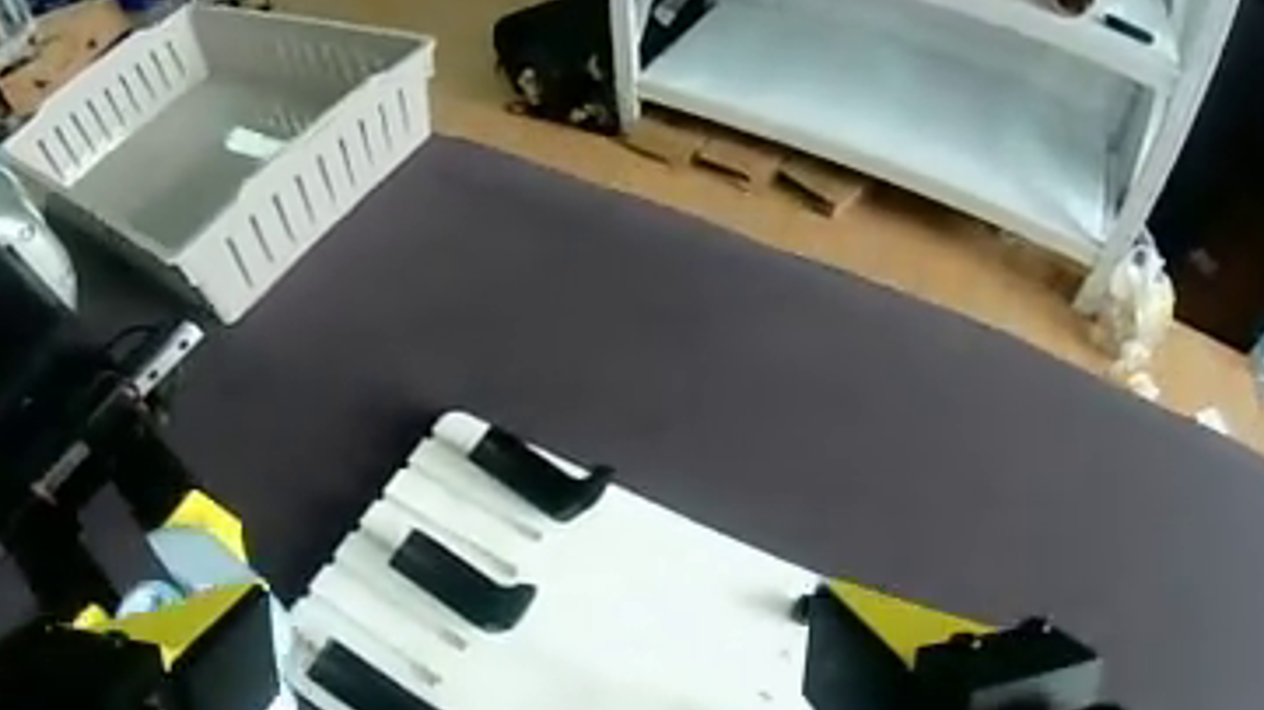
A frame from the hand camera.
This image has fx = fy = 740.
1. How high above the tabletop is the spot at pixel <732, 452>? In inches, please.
0.0 inches
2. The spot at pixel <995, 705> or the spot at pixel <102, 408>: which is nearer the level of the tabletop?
The spot at pixel <102, 408>
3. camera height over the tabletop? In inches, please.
12.4 inches
